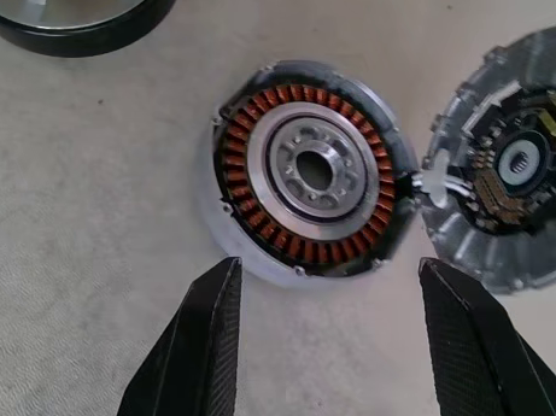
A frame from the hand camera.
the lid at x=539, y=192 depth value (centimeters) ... 14
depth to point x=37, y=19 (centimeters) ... 18
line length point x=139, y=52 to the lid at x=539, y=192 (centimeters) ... 16
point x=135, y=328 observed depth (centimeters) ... 17
